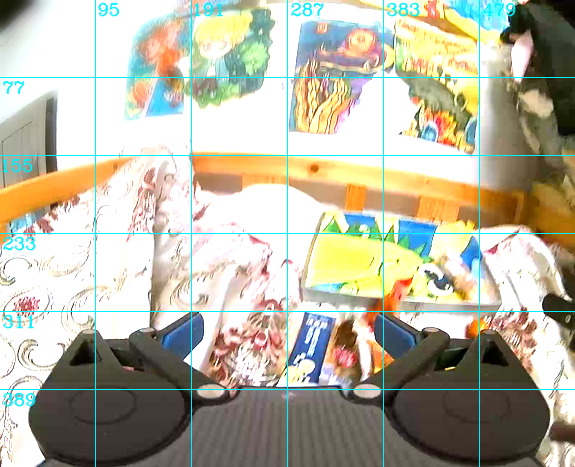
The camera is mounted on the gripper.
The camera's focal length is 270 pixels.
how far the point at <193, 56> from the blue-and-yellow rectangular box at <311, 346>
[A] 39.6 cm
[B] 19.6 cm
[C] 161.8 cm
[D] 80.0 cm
[D] 80.0 cm
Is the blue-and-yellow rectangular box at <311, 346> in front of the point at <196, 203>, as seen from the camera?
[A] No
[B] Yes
[B] Yes
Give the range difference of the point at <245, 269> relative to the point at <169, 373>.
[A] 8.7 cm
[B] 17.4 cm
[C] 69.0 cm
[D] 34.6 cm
[D] 34.6 cm
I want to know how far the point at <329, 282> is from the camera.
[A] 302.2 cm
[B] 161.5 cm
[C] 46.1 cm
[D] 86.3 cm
[C] 46.1 cm
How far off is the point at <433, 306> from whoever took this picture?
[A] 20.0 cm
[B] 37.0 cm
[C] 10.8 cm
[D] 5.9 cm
[B] 37.0 cm
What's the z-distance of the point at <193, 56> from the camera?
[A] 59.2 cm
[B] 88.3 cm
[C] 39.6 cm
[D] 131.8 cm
[A] 59.2 cm
